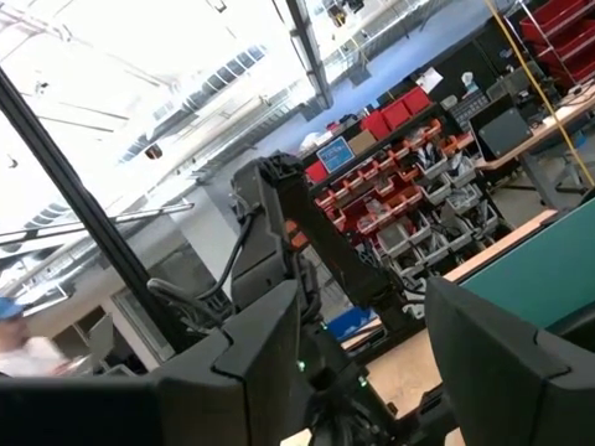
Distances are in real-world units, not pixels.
What is the Euclidean distance between the point at (528, 373) and the point at (583, 219)?
48 centimeters

Along the optical axis, what's the offset from the point at (583, 219) to the point at (63, 37)?
239 centimeters

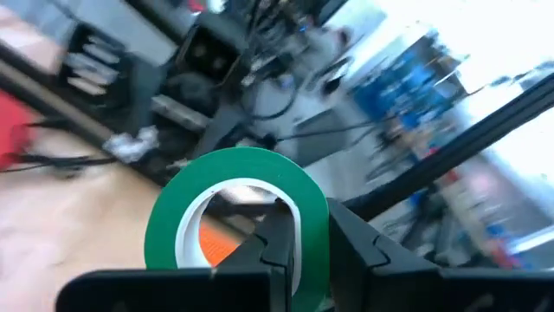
What is the Euclidean distance between the point at (364, 272) and the point at (263, 225)?
3 centimeters

Along the optical axis, what's the offset from the point at (364, 272) to the point at (177, 126)?
18 centimeters

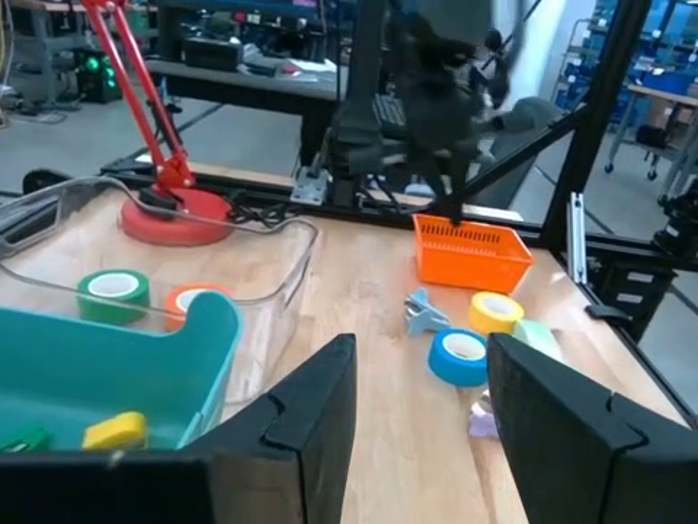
What is the Euclidean distance between the point at (671, 415) and the point at (694, 48)?
540 centimeters

Along the optical axis, what's the offset from the point at (135, 409) to the point at (671, 415)?
9 centimeters

